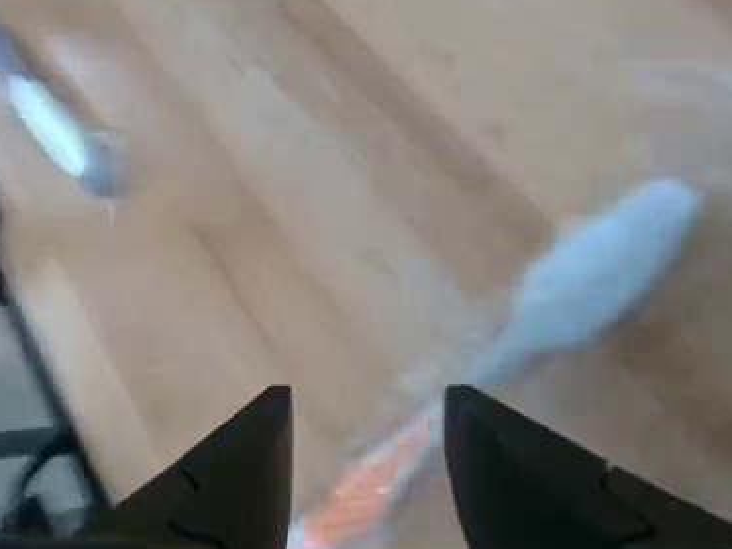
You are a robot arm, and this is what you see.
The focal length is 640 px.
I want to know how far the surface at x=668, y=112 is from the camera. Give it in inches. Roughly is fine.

4 in or so.

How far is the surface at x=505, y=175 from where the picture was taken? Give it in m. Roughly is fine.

Close to 0.12 m.

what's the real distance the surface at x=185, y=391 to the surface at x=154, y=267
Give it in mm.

roughly 39 mm

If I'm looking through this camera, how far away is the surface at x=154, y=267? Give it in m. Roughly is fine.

Approximately 0.19 m.

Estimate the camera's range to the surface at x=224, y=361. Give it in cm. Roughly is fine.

About 17 cm from the camera.

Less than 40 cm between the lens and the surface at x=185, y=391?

Yep

